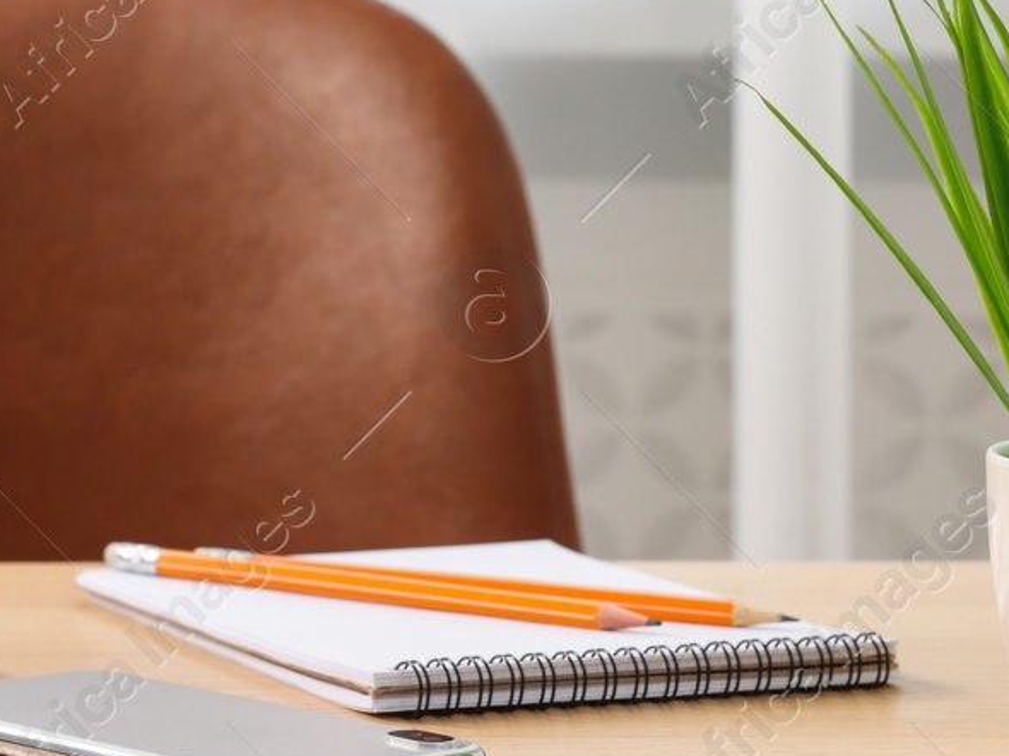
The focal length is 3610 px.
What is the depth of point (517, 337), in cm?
132.5
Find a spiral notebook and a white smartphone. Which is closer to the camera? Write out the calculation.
Spiral notebook: pixel (488, 643), depth: about 95.9 cm
White smartphone: pixel (188, 739), depth: about 86.9 cm
Comparison: 86.9 < 95.9
Closer: white smartphone
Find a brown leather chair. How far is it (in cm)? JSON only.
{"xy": [84, 296], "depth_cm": 142.1}
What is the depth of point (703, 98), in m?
1.846
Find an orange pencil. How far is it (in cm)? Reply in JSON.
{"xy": [440, 589], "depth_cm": 101.4}
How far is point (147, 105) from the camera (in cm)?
145.1
